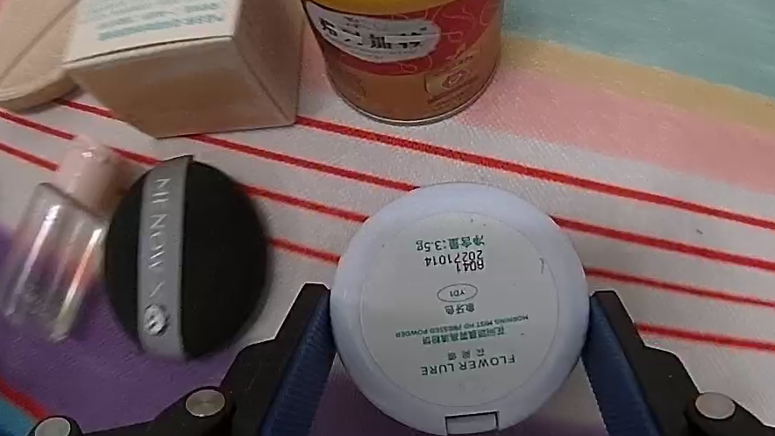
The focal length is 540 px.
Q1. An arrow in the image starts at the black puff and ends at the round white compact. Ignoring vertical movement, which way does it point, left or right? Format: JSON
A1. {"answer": "right"}

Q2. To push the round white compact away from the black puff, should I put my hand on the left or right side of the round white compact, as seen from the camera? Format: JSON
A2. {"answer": "left"}

